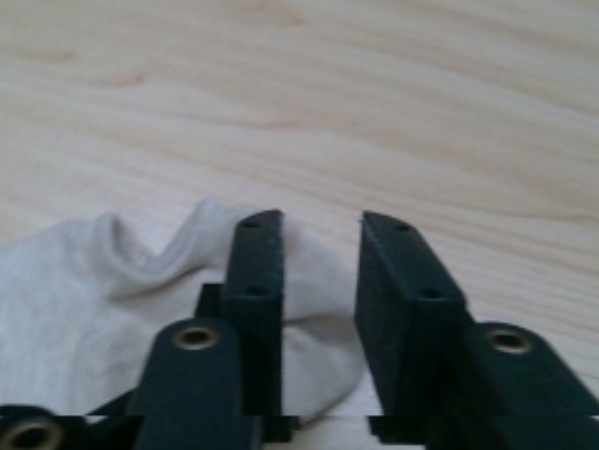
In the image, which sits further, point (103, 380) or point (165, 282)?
point (165, 282)

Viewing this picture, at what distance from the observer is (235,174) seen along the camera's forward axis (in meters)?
0.184

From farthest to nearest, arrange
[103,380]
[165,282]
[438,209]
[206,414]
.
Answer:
[438,209]
[165,282]
[103,380]
[206,414]

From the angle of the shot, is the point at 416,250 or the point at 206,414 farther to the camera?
the point at 416,250

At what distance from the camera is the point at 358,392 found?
0.144 m

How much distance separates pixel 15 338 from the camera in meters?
0.144

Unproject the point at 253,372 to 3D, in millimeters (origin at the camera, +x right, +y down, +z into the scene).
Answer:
(-7, 21, 74)

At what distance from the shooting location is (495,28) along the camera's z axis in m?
0.244

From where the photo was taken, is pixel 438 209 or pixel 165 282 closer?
pixel 165 282

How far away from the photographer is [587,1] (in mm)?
262

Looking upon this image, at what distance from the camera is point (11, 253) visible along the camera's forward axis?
159mm

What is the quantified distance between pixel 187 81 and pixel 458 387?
17.2 cm

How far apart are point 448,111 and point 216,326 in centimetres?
16.5

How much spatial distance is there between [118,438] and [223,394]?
1.2 centimetres

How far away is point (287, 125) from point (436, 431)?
14.3 cm

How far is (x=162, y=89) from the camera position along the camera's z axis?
20.5 cm

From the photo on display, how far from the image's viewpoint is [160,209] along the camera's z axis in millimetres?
173

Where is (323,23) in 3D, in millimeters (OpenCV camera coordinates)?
(10, -89, 236)

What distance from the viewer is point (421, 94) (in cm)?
21.5

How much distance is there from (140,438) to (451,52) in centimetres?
21.8

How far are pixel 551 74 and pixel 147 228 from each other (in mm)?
177

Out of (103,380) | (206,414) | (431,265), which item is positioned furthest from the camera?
(103,380)

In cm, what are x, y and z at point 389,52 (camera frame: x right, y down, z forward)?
(3.8, -7.3, 22.8)
